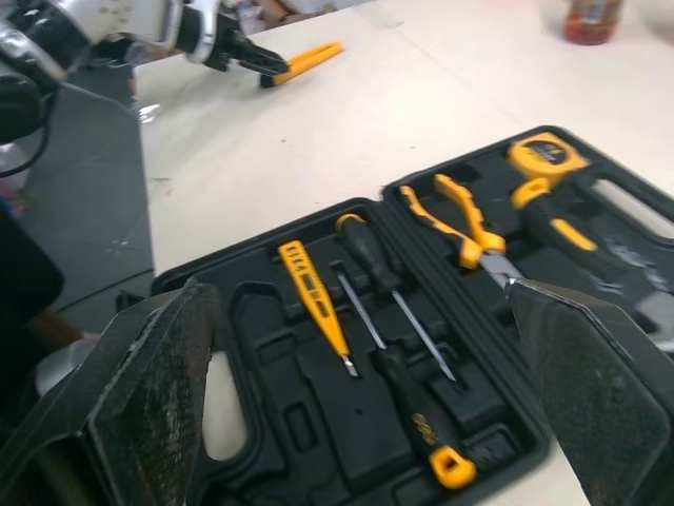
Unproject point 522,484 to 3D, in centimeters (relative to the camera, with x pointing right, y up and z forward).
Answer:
(10.3, -13.0, 22.7)

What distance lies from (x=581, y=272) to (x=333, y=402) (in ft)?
0.630

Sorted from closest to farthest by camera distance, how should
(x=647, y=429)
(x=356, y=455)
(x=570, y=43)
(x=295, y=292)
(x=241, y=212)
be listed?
1. (x=647, y=429)
2. (x=356, y=455)
3. (x=295, y=292)
4. (x=241, y=212)
5. (x=570, y=43)

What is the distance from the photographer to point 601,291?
274 millimetres

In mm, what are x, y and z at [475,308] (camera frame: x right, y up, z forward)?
(91, -38, 273)

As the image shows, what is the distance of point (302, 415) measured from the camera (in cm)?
25.3

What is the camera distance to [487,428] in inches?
9.31

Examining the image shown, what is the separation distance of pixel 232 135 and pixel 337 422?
1.214 ft

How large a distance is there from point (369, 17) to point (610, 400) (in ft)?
2.494

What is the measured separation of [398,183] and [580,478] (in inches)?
11.78

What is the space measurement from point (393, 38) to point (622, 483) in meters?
0.676

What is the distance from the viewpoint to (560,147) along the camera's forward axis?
36.3 centimetres

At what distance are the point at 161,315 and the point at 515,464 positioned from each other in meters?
0.213

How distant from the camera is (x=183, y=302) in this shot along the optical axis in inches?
3.09

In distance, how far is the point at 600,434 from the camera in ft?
0.218

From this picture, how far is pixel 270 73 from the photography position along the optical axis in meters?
0.524

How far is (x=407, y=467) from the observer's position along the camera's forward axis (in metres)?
0.229

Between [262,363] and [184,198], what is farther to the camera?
[184,198]

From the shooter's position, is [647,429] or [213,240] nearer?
[647,429]

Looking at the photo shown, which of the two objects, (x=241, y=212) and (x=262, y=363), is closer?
(x=262, y=363)

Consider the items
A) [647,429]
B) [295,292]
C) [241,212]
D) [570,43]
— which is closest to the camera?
[647,429]

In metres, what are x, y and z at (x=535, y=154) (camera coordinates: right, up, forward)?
(0.172, 0.083, 0.359)

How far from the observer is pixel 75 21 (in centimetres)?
37.8
